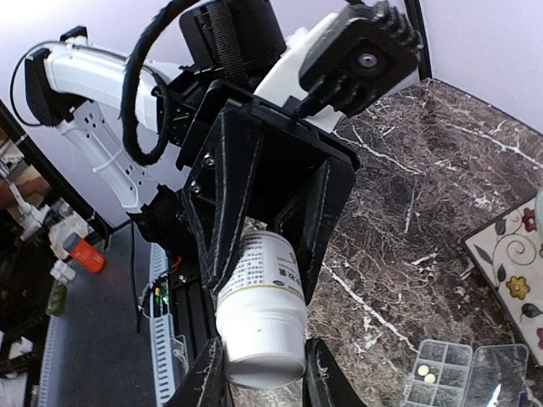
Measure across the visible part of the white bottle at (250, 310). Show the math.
Actual size ≈ 3.1 cm
Endpoints: (217, 310), (305, 310)
Size in the image = 305 − 217 = 88 px
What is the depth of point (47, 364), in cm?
47.9
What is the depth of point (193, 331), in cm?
43.1
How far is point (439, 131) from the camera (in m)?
0.508
